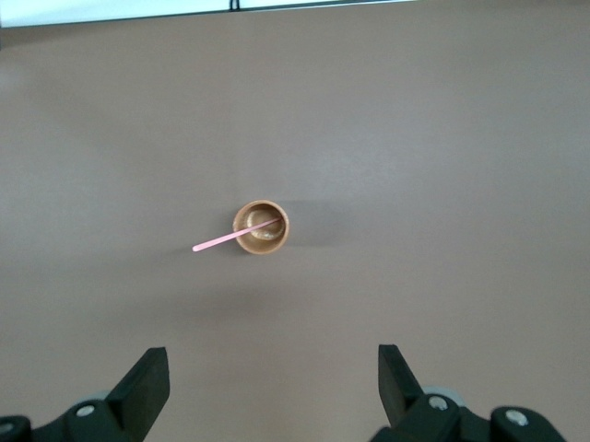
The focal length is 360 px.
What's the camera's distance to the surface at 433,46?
62.1 centimetres or so.

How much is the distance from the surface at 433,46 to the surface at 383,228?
33.2 centimetres or so.

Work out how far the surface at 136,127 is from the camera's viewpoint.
62.9 centimetres from the camera.

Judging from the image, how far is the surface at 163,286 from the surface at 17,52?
Somewhere around 48.2 centimetres.

